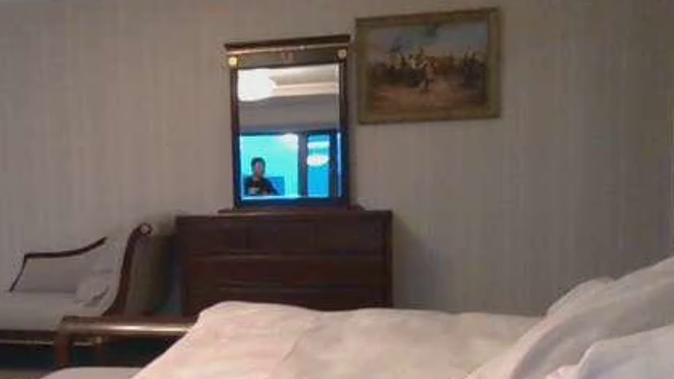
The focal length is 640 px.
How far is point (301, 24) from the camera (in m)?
3.612
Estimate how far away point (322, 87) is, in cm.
359.8
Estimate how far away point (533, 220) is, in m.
3.494
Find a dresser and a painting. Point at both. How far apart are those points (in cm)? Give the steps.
Dresser: at (311, 257), depth ≈ 325.5 cm
Painting: at (428, 65), depth ≈ 351.5 cm
Difference in the image plane ≈ 126.6 cm
Depth difference = 351.5 - 325.5 = 26.0 cm
Total distance = √(difference in the image plane² + depth difference²) = √(126.6² + 26.0²) = 129.2 cm
